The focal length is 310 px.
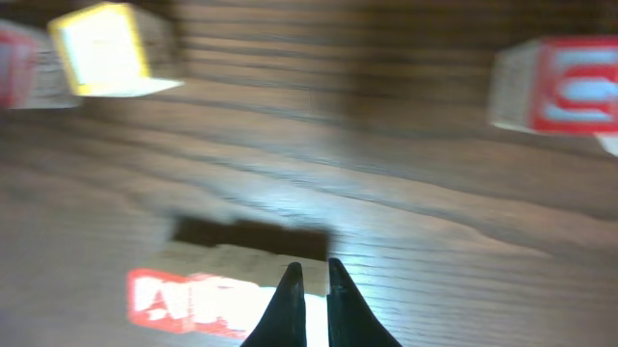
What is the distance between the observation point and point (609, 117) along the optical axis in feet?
0.330

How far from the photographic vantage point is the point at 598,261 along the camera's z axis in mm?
140

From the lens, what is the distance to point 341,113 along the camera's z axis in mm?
143

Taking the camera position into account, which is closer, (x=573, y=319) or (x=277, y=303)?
(x=277, y=303)

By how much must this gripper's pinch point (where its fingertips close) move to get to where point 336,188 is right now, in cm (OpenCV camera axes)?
(1.5, -2.7, 5.6)

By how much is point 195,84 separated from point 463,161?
0.129m

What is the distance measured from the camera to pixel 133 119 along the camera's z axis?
15.9 cm

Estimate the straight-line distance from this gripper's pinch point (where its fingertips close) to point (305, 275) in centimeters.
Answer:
5.5

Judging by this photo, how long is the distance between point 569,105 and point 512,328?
0.368 feet

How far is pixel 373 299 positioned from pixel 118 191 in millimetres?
147

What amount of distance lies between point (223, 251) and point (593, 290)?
17.6 centimetres

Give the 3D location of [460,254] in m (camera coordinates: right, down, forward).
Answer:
(0.073, 0.040, 0.148)

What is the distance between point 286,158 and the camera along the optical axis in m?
0.151

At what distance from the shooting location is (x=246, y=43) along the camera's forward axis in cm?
14.2

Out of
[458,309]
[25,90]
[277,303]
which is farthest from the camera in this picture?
[458,309]

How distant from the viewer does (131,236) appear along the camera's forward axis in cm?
17.4

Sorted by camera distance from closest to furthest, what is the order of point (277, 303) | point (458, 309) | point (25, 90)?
1. point (277, 303)
2. point (25, 90)
3. point (458, 309)

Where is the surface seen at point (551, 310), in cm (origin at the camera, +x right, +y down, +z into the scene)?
(11.7, 6.6, 14.8)

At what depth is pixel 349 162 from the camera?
0.482 ft

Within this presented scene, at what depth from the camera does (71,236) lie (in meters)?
0.180

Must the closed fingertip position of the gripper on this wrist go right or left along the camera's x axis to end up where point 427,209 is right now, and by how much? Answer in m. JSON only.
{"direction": "right", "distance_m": 0.057}

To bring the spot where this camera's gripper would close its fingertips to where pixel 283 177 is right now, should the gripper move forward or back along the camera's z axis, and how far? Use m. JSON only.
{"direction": "forward", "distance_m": 0.059}

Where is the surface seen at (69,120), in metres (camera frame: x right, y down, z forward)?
(-0.125, -0.027, 0.164)

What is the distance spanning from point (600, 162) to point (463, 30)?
0.080 metres

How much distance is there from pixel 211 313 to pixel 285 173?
0.072 meters

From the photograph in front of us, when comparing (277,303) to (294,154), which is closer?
(277,303)

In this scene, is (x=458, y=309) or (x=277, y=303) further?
(x=458, y=309)
